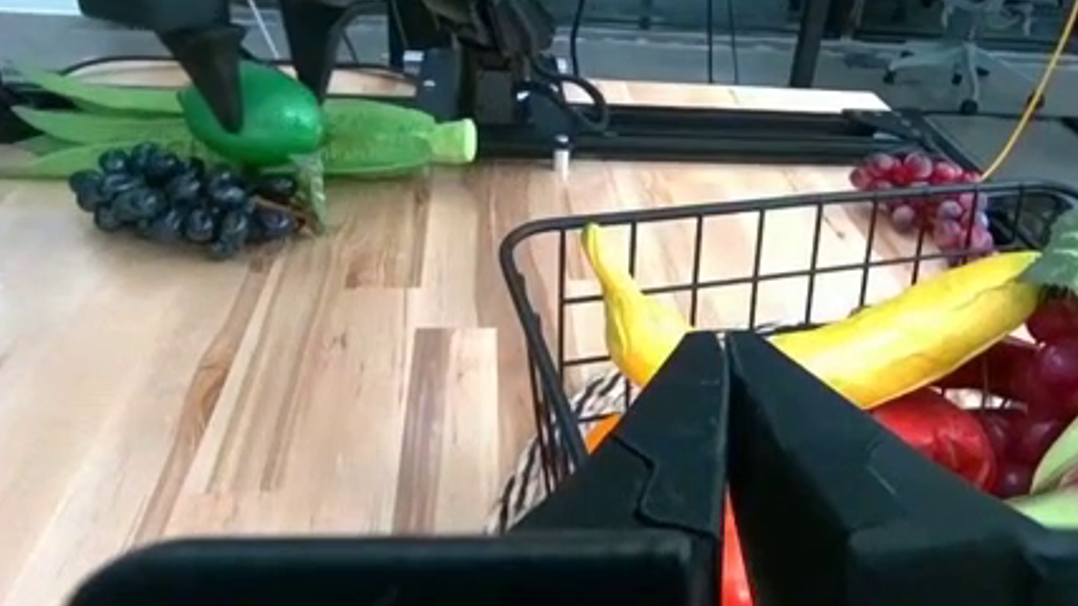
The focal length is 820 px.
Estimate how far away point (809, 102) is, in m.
0.80
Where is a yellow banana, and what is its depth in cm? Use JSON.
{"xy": [887, 349], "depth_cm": 31.1}
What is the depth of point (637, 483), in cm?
6.5
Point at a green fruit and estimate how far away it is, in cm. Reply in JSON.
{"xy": [281, 132], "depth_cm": 48.3}
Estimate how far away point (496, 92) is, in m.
0.63
